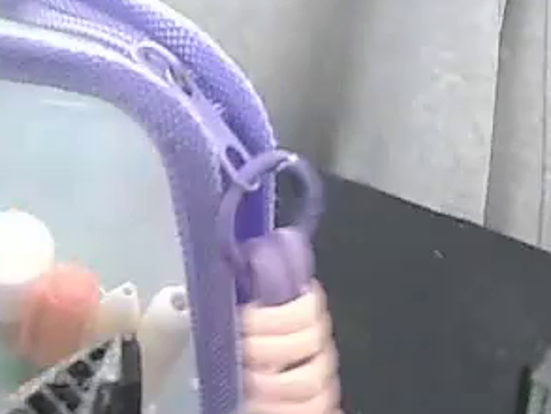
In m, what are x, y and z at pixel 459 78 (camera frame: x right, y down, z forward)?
(0.107, -0.075, 0.508)

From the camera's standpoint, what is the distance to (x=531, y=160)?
527 millimetres

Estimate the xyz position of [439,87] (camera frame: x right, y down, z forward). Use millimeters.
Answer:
(97, -71, 515)

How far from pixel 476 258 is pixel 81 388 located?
0.330 m

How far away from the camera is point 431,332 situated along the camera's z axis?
377 mm

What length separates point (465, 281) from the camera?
40.6 cm

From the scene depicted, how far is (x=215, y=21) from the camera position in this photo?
22.23 inches

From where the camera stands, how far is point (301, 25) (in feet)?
1.794

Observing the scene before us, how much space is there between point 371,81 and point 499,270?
172mm

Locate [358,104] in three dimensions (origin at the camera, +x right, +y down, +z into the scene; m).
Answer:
(0.053, -0.066, 0.552)

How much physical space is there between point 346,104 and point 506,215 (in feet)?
0.399

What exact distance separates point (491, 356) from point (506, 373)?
0.010 metres

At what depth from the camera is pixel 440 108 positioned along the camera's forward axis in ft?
1.698

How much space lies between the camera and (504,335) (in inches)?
14.94

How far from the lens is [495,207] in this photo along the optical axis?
544mm

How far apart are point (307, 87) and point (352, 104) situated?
0.034m

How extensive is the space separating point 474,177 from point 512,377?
18.6cm

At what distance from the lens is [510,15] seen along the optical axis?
1.644ft
